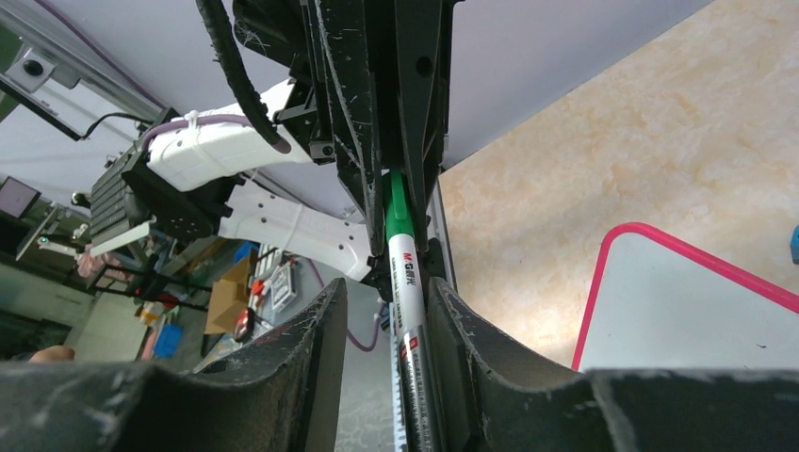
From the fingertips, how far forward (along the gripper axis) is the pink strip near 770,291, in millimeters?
18 millimeters

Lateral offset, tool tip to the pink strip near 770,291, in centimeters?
Right 17.7 centimeters

